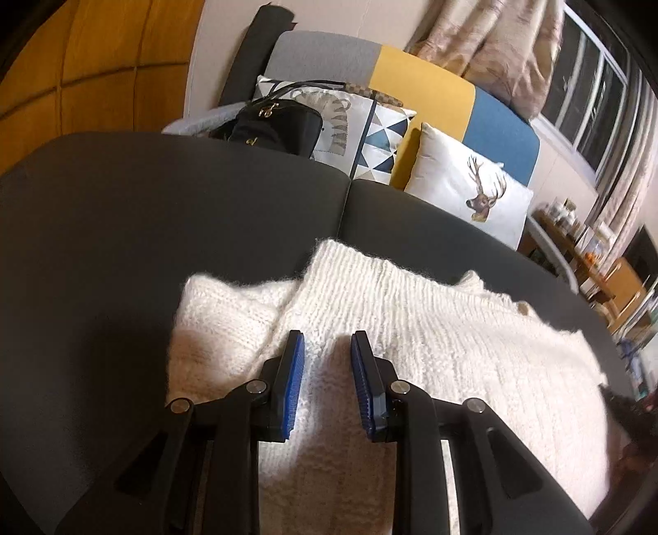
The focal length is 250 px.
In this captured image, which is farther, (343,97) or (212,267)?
(343,97)

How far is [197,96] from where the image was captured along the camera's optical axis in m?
0.927

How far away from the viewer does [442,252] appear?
26.7 centimetres

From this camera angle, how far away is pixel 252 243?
19.5cm

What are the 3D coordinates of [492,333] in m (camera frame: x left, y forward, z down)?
(-0.116, 0.144, 0.040)

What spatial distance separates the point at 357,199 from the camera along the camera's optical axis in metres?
0.304

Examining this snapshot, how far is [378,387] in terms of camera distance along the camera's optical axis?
0.256 ft

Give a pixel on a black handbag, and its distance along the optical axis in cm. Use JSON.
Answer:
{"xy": [276, 124], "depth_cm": 57.7}

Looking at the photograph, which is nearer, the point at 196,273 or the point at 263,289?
the point at 263,289

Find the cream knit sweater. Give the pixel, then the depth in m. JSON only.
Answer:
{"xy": [432, 329], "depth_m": 0.133}

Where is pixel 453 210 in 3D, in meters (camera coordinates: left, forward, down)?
(-0.406, 0.704, -0.201)

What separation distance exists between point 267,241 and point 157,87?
1.160 meters

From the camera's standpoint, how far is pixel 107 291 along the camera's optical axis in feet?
0.407

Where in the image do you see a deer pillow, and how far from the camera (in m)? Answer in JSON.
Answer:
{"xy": [473, 194], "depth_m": 0.673}

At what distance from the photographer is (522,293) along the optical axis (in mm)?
267

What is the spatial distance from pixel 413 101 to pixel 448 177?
29.4cm

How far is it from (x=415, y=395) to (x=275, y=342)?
0.209ft

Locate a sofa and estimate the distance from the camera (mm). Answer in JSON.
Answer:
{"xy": [424, 95], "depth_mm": 651}

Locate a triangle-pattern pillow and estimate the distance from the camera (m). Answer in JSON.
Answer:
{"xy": [370, 136], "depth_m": 0.641}

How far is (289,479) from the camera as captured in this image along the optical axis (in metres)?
0.070

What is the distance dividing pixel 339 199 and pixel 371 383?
24.5 centimetres

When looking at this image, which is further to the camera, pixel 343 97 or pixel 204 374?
pixel 343 97
